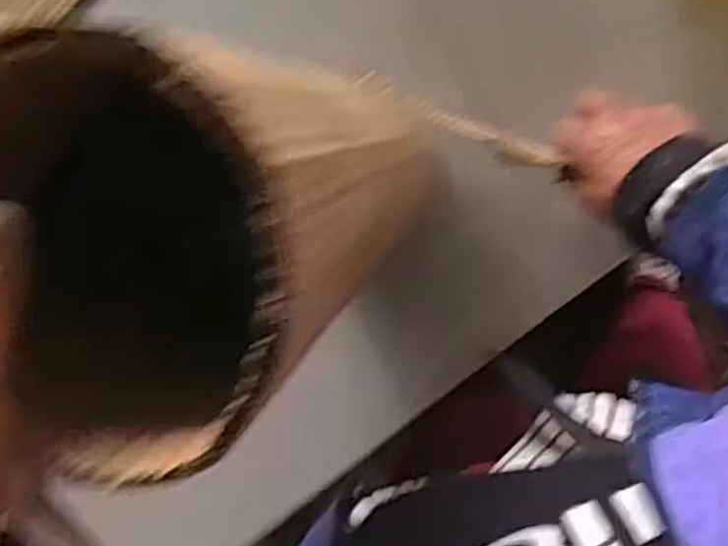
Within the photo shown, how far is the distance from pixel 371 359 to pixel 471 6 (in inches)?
11.72

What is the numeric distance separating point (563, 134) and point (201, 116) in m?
0.378

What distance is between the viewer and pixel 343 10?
63.3 cm

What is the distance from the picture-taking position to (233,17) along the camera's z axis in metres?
0.643

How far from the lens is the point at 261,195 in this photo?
0.202 meters

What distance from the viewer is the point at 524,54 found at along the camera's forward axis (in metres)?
0.604

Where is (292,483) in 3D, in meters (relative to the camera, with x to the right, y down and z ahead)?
(-0.051, 0.166, 0.646)

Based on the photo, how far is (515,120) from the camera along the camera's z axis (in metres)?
0.609

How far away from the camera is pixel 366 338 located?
0.651m

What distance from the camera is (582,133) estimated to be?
514 millimetres

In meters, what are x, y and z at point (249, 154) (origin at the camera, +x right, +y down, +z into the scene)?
(-0.027, -0.030, 0.201)

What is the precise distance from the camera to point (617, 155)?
1.599 ft

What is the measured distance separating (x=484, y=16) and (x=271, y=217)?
0.456 m

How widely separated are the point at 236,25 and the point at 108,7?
96 millimetres

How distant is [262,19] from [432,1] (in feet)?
0.458

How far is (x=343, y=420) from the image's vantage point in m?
0.657

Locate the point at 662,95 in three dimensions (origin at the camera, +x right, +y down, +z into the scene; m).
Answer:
(0.237, -0.140, 0.579)
